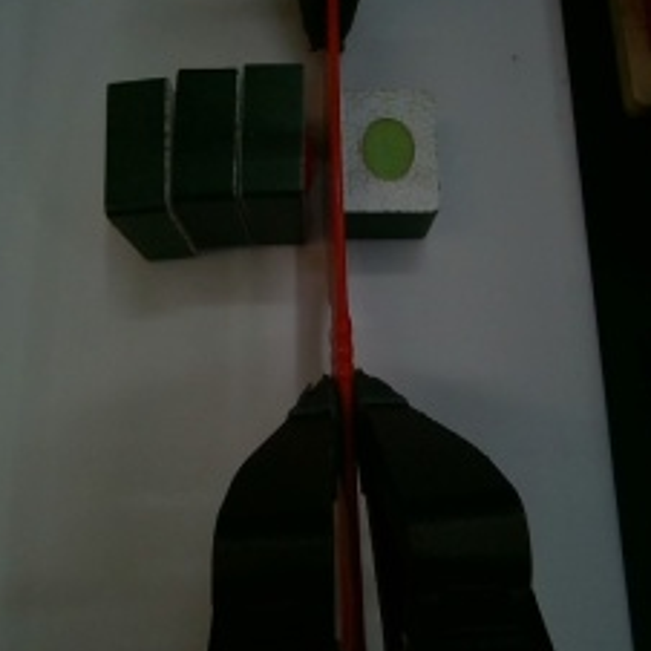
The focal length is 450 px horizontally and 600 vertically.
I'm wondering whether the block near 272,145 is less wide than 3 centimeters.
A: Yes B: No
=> A
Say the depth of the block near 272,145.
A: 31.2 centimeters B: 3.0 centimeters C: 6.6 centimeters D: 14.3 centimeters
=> D
